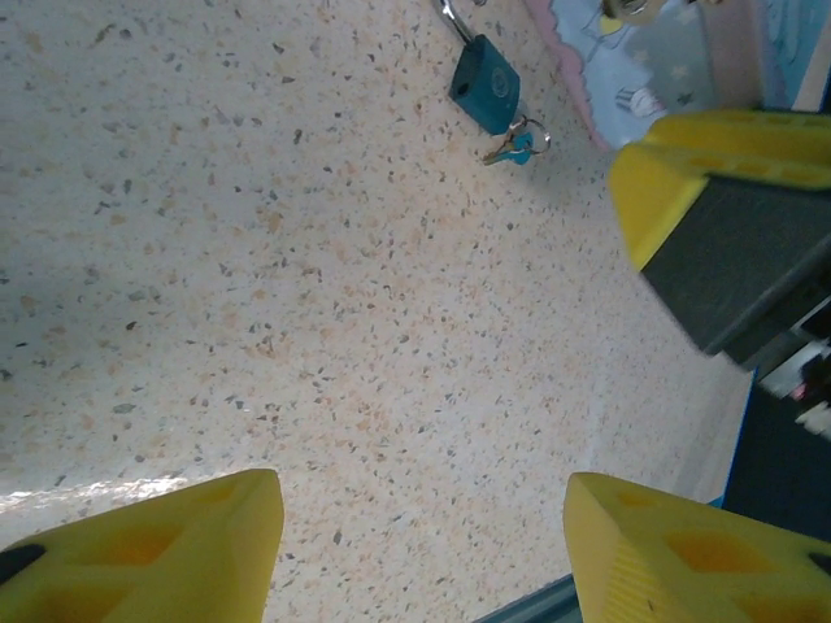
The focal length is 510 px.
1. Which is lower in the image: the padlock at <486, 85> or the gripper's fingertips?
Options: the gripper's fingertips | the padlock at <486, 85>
the gripper's fingertips
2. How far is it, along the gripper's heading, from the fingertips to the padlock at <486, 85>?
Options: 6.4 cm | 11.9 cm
11.9 cm
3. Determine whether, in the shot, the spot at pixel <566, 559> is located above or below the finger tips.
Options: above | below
below
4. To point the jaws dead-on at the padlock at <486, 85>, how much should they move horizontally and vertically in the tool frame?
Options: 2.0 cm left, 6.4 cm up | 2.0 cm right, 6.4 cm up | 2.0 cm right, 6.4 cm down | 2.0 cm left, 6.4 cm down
2.0 cm right, 6.4 cm up
